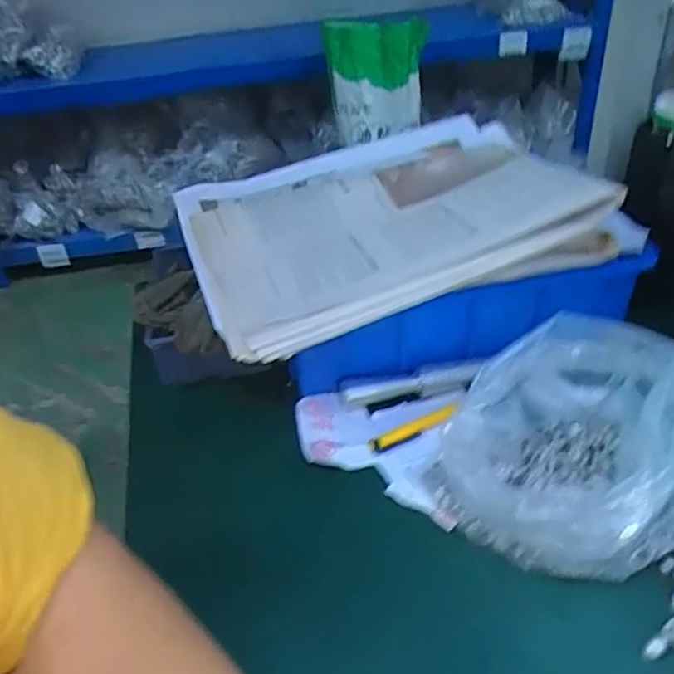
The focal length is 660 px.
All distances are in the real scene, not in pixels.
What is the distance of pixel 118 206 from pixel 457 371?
2.34 meters

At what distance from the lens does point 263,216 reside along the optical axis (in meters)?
0.56

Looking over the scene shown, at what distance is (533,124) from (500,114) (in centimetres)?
12.6

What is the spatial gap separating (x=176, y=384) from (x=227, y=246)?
0.397 ft

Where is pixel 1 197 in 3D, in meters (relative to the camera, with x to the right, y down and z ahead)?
(-1.289, -0.537, 2.547)

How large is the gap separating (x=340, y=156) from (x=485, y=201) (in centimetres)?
19.6

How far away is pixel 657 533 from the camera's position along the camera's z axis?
0.39 m

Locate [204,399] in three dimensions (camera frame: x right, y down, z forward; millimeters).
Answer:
(-107, 51, 538)

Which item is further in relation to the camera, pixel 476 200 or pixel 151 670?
pixel 476 200

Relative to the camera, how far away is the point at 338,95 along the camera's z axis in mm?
1681

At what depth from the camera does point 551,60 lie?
5.680 ft

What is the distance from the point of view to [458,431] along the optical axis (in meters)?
0.42

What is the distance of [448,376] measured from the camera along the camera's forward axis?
503 mm

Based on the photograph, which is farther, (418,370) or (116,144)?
(116,144)

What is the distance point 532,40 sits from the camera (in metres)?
1.64

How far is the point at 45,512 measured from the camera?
0.899 feet

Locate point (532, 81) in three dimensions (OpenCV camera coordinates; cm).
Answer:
(52.2, -68.2, 177.3)

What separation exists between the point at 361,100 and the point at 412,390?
4.258ft

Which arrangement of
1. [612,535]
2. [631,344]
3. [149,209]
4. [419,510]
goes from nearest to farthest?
[612,535], [631,344], [419,510], [149,209]

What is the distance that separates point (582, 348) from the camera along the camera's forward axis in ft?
1.40

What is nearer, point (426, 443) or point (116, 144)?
point (426, 443)

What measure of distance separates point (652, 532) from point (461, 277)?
19.1cm

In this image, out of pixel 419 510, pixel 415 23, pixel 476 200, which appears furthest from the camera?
pixel 415 23
